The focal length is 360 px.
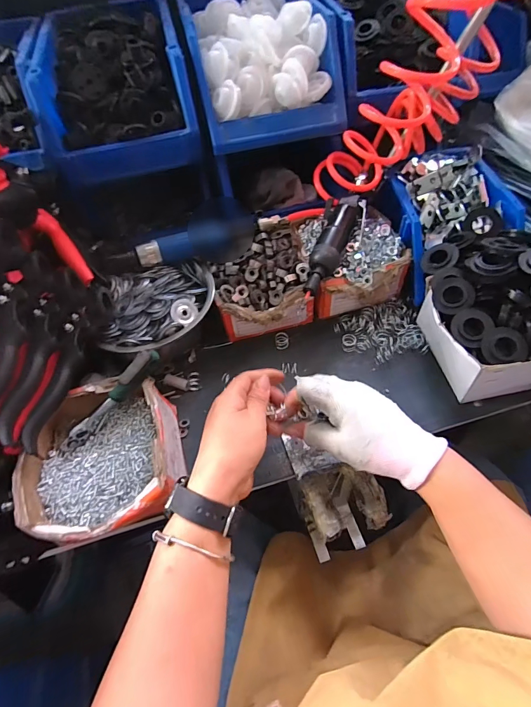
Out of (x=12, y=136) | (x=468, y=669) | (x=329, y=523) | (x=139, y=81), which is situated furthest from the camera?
(x=139, y=81)

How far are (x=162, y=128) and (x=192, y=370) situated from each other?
0.341 m

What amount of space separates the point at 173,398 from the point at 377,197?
17.94 inches

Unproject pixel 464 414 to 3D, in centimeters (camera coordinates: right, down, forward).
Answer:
(24.3, 7.5, 44.2)

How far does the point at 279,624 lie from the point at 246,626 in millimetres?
36

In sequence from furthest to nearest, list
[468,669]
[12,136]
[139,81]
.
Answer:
1. [139,81]
2. [12,136]
3. [468,669]

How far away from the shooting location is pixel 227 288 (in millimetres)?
506

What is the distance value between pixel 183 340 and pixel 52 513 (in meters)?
0.250

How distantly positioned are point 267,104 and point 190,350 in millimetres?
371

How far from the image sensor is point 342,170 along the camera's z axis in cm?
56.8

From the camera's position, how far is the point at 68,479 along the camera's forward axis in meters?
0.385

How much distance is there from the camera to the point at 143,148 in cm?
50.6

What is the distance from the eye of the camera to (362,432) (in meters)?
0.313

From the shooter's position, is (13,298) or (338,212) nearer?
(13,298)

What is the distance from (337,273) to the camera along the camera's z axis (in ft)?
1.648

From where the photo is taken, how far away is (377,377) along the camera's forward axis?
47.7 centimetres

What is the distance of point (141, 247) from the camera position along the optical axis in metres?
0.486

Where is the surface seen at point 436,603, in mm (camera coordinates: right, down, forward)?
(207, 303, 439)

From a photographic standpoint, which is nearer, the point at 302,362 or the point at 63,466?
the point at 63,466

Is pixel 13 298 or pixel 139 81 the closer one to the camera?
pixel 13 298

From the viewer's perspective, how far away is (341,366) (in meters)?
0.497

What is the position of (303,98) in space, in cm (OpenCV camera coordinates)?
(5.3, -35.6, 50.4)

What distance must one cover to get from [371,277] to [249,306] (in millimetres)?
174
